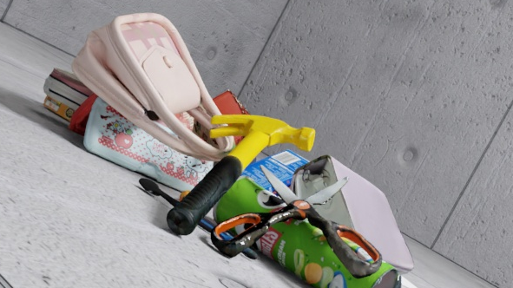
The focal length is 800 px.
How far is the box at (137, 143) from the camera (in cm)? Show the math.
Endpoints: (88, 118), (199, 181)
Real size ≈ 17.6 cm
Size in pixels = √((199 - 88)² + (181 - 118)²) = 128 px
Depth = focal length × real size / size in pixels = 800 × 17.6 / 128 = 110.0 cm
